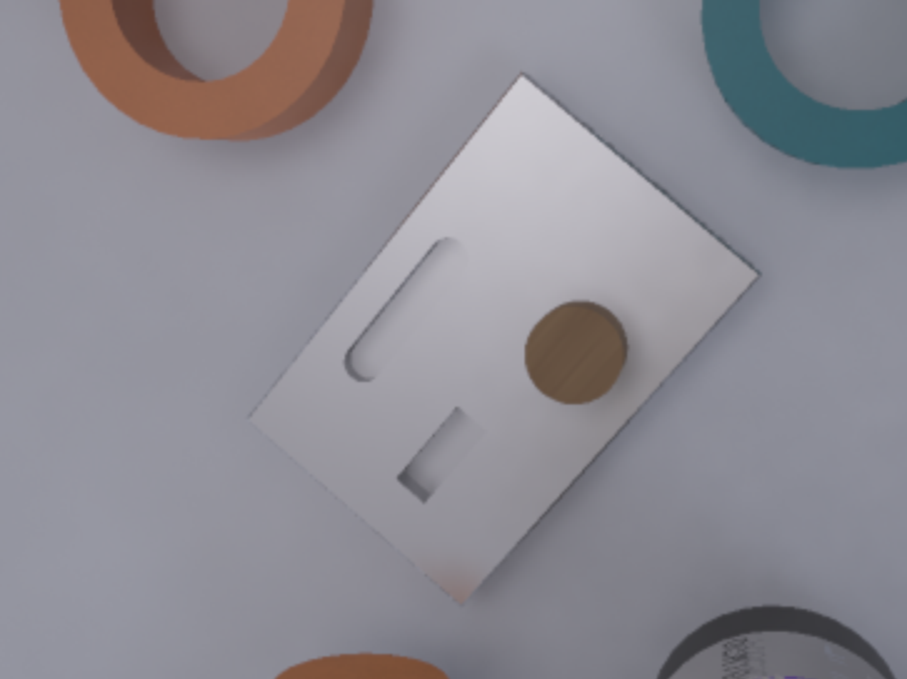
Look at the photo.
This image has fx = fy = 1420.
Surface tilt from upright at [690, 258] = 90°
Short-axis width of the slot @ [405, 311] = 0.7 cm
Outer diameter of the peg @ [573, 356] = 1.6 cm
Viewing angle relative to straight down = 13°
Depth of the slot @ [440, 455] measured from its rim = 0.7 cm
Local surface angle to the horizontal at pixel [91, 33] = 0°
